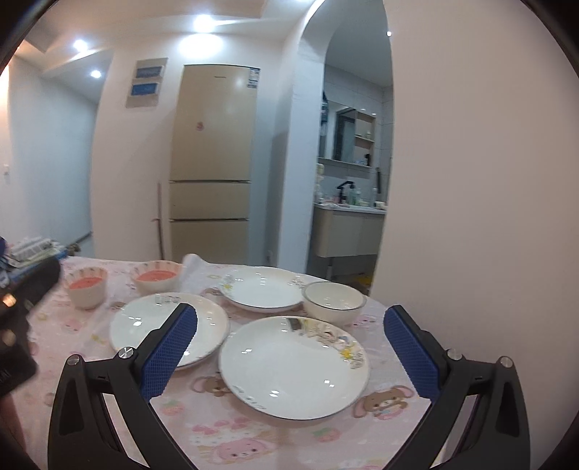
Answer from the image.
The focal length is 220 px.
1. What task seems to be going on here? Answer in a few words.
Handling or arranging dishes
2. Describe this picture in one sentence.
A gripper with blue pads is held over a table with a pink patterned cloth, where several plates and bowls are set out in a white-walled room.
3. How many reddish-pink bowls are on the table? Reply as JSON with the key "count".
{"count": 2}
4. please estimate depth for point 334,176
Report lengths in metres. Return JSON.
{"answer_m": 2.08}
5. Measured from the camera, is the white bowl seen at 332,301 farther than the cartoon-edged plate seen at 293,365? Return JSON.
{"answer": true}
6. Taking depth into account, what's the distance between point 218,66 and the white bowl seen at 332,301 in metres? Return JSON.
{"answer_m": 1.50}
